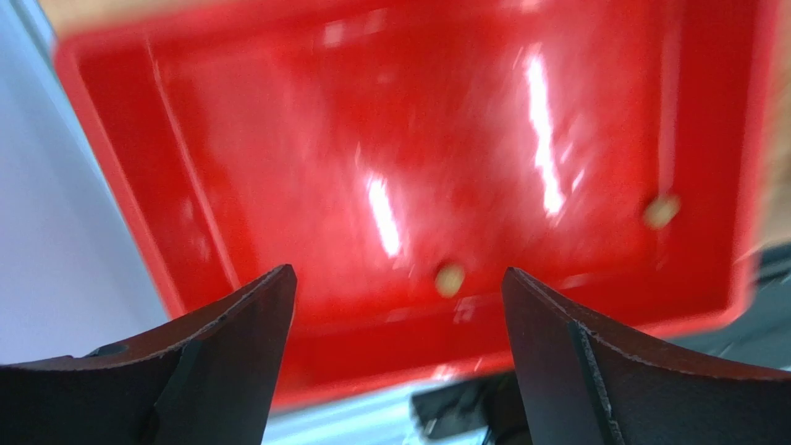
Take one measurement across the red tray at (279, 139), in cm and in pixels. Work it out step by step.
Real size ≈ 44.3 cm
Edges: (120, 205), (759, 205)
Size in the image = 759 - 120 = 639 px
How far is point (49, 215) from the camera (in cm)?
32.5
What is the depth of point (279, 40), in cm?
29.6
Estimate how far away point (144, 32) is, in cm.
22.8
